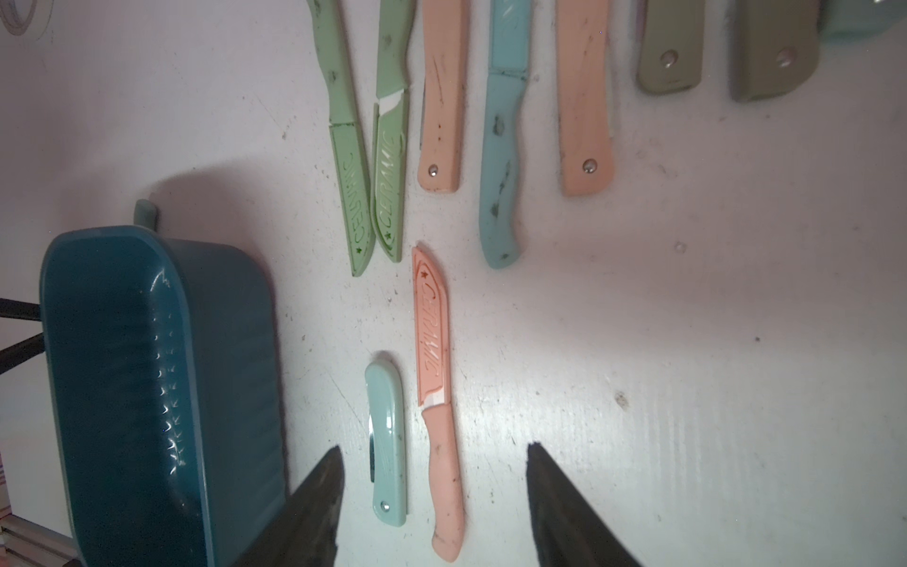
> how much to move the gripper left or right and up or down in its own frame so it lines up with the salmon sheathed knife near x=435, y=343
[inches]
left: 0.2 inches and down: 0.9 inches
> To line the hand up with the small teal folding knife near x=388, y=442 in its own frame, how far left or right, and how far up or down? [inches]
left: 1.3 inches and down: 3.3 inches
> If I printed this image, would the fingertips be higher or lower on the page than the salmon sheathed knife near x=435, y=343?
lower
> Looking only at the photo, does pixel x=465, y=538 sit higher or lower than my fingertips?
lower
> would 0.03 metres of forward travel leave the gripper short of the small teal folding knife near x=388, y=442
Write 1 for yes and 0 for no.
1
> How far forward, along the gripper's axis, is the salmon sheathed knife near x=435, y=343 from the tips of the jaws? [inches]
about 3.5 inches
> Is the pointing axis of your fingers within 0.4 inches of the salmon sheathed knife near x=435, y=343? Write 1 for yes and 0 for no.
0
